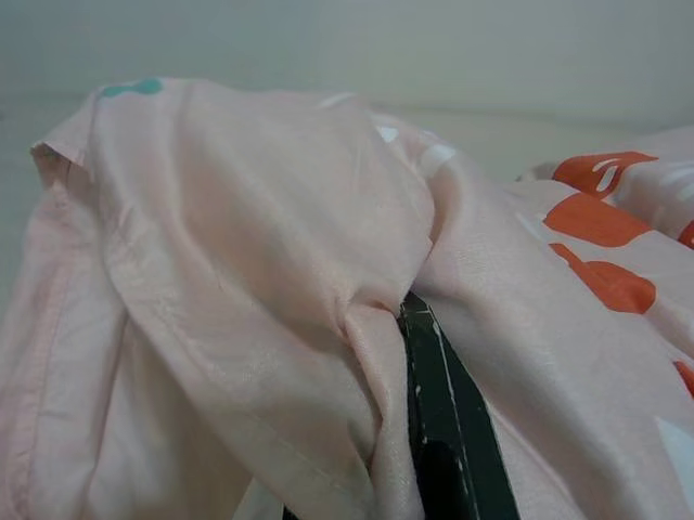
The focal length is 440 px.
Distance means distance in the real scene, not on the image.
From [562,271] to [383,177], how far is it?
0.05 m

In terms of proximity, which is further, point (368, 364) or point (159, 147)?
point (159, 147)

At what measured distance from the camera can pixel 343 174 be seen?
0.11 metres

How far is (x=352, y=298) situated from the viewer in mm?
85

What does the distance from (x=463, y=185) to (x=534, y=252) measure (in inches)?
1.00

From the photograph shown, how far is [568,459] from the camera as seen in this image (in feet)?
0.27

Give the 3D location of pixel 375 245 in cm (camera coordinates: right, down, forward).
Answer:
(0.6, -0.3, 9.9)

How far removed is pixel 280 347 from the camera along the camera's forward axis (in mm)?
88

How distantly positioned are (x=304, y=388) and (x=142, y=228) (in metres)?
0.06

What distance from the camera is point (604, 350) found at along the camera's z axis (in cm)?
9.5

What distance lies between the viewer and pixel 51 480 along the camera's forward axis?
111mm

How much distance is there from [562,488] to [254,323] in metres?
0.07

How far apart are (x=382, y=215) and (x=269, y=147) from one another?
0.04 meters

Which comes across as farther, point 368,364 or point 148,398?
point 148,398

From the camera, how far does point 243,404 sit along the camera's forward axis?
0.08m

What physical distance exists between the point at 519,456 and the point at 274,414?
0.154 ft

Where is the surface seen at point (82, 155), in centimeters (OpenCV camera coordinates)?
(-8.3, -3.2, 13.5)

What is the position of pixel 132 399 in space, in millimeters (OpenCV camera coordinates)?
(-58, 37, 117)

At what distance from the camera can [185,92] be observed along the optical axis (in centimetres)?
13.4

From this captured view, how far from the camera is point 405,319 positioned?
86mm

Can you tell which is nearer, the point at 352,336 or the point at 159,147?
the point at 352,336
